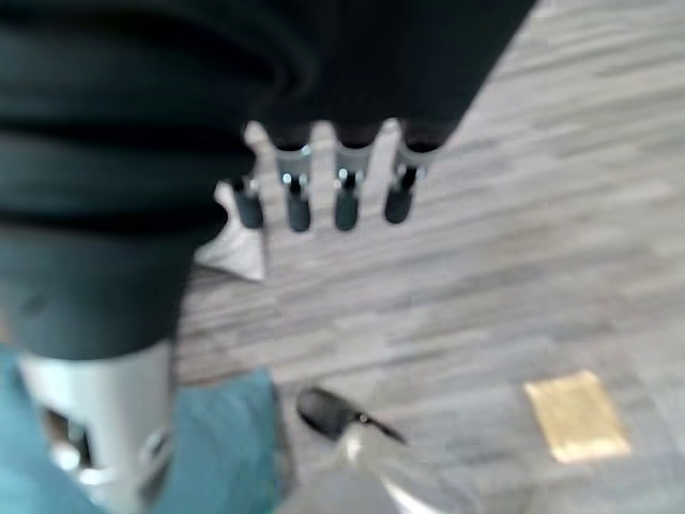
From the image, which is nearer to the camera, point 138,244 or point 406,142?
point 138,244

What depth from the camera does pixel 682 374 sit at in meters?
0.532

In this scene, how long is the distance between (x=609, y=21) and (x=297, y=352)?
117.1cm

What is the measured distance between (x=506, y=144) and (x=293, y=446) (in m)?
0.777

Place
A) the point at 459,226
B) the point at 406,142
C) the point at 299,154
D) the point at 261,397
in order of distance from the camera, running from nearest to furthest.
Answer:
the point at 406,142 → the point at 299,154 → the point at 261,397 → the point at 459,226

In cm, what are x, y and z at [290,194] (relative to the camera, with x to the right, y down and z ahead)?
(-1.8, -3.9, 16.6)

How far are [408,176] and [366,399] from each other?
53.7 centimetres

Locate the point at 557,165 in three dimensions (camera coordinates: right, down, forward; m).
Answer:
(0.494, -0.231, 0.726)

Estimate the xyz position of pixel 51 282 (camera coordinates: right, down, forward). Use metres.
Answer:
(-0.053, 0.002, 0.065)

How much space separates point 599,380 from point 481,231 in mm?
323

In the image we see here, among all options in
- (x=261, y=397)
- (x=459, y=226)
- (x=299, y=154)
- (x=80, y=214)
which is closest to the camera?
(x=80, y=214)

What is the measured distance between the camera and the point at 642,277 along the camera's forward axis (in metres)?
0.601

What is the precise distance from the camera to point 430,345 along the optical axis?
61.7cm

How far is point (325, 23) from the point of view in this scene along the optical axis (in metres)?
0.060

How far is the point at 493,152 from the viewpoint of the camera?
76.6 centimetres

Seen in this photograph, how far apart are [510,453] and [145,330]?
2.046 ft

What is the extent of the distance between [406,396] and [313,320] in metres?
0.222

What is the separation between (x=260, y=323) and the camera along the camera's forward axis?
2.272 feet

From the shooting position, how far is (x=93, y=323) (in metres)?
0.072

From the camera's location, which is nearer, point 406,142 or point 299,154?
point 406,142

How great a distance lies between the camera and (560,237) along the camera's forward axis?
658mm

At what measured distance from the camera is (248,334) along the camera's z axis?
2.257 ft
